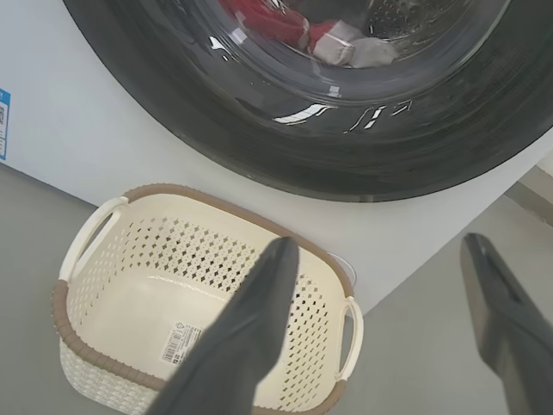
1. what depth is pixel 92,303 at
21.4 inches
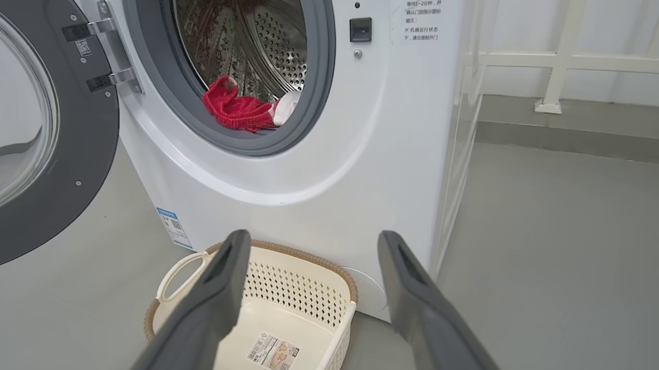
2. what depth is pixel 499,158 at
41.6 inches
